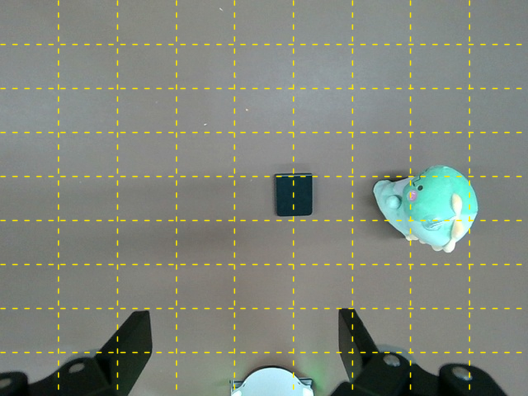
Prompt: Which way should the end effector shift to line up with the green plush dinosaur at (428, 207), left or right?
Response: right

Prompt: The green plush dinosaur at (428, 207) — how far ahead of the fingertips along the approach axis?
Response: 31 centimeters

